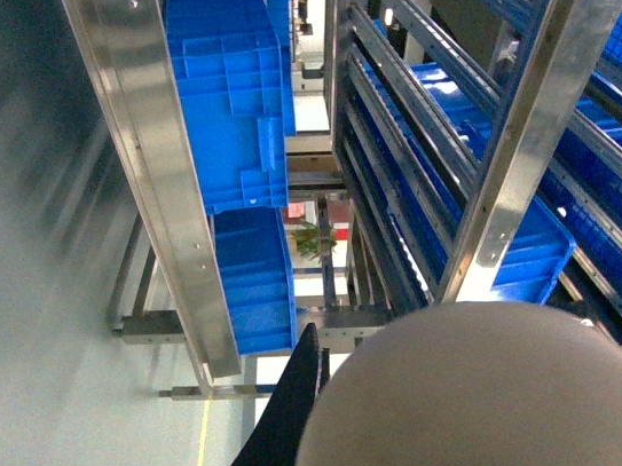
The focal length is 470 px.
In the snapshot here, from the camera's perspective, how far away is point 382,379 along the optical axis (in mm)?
83

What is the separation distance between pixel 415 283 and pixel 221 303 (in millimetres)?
579

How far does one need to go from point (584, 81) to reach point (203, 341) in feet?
2.96

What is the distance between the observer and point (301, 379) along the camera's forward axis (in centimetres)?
9.8

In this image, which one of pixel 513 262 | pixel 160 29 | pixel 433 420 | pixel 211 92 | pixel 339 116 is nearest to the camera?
pixel 433 420

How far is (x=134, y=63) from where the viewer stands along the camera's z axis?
57.9cm

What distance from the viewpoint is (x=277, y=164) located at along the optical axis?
2.620 ft

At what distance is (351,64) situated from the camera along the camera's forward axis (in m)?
1.63

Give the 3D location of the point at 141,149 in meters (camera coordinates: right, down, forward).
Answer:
(-0.244, -0.121, 0.664)

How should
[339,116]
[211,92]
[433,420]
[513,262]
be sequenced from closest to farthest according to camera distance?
[433,420], [211,92], [513,262], [339,116]

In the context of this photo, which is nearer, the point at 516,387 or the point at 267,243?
the point at 516,387

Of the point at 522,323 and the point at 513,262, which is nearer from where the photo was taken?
the point at 522,323

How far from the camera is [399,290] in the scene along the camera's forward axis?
1338mm

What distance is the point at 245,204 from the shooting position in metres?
0.85

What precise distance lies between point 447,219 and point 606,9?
539mm

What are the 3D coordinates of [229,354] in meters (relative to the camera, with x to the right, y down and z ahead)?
(-0.198, 0.298, 1.127)

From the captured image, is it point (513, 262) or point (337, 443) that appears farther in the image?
point (513, 262)

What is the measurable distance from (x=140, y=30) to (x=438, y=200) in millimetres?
744

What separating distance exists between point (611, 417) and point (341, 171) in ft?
5.81

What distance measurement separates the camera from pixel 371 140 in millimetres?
1561

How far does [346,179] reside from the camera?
1.79m

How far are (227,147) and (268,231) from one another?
306 mm

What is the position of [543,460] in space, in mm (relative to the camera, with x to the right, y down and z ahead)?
(34, 34, 67)
